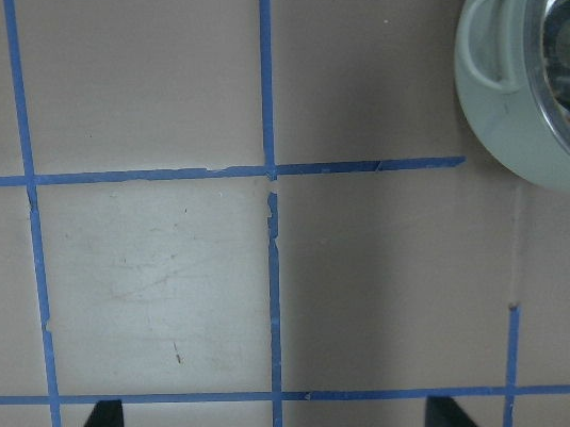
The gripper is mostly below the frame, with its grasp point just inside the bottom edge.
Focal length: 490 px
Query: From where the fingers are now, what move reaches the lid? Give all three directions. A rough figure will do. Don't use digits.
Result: right: twenty-one centimetres, up: fourteen centimetres, forward: twenty centimetres
